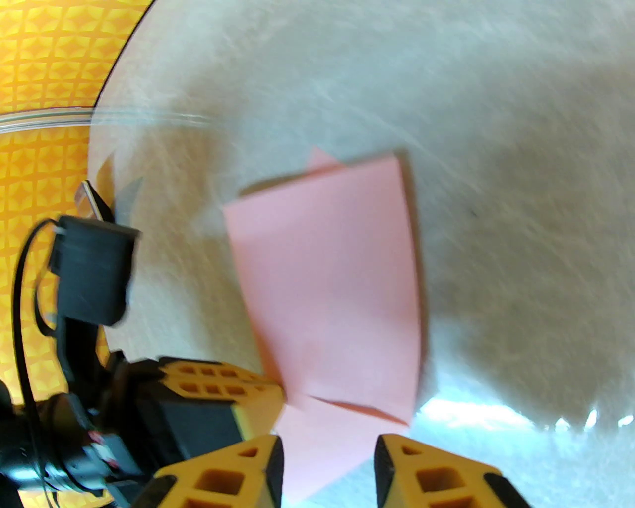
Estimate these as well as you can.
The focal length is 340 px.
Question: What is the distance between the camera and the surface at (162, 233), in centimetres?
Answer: 25.3 centimetres

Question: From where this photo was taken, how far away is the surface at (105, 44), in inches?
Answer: 13.6 inches

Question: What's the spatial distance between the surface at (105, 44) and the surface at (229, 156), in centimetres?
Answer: 47.7 centimetres

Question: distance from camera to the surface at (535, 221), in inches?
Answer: 3.3 inches

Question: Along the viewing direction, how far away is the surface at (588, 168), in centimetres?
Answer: 6.9 centimetres

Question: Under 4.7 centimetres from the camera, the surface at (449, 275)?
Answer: no

